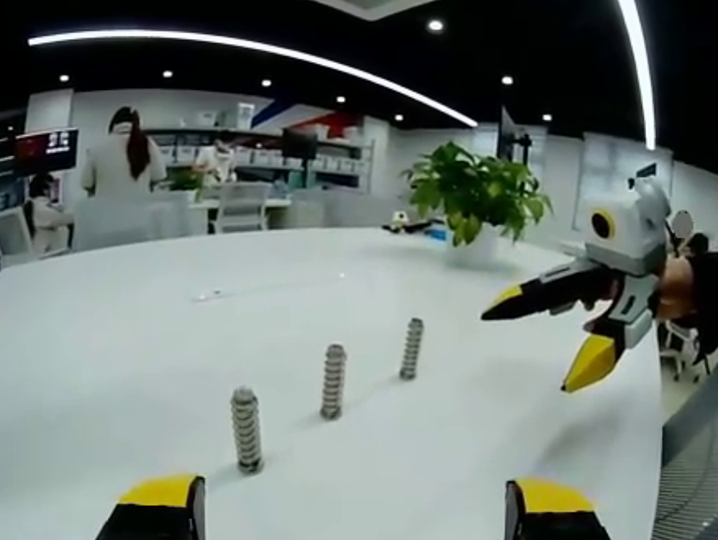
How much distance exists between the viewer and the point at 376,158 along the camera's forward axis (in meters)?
6.934

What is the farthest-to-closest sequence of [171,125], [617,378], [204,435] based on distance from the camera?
1. [171,125]
2. [617,378]
3. [204,435]

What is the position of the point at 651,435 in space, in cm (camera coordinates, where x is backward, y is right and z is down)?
(-22.2, 29.4, 15.0)

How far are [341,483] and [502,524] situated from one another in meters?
0.104

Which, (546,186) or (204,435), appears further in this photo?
(546,186)

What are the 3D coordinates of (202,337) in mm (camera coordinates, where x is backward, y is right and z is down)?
(-360, -178, 72)

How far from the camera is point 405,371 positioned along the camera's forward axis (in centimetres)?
31.6

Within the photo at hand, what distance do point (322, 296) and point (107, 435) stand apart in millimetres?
390

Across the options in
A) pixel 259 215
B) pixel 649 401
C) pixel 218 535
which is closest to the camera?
pixel 218 535

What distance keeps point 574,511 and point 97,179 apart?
2.590m

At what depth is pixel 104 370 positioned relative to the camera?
0.263 m

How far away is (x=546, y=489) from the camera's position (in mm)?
81

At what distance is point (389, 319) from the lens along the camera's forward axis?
18.50 inches

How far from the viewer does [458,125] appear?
20.629ft

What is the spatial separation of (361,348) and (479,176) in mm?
637

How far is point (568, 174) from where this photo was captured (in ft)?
15.814

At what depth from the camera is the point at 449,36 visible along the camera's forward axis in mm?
3401

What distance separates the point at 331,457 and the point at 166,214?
1191 mm

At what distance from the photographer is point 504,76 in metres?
4.055

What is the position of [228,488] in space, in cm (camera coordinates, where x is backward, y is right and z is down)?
(-16.6, -7.9, 12.7)

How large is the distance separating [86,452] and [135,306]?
31.1 centimetres

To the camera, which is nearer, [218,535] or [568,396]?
[218,535]

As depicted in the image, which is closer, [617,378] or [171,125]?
[617,378]
